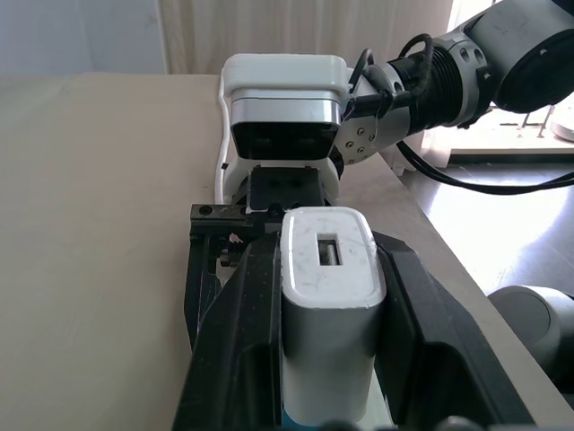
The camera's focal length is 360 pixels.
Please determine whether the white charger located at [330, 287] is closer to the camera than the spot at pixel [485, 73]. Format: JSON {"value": true}
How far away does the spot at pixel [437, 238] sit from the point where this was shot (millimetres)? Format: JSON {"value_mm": 245}
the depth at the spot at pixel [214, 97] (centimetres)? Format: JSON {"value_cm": 51.8}
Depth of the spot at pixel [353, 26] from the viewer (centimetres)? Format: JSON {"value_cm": 115.4}
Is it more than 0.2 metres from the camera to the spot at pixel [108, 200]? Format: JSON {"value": true}
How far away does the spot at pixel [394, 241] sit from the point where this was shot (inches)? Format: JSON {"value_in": 3.3}
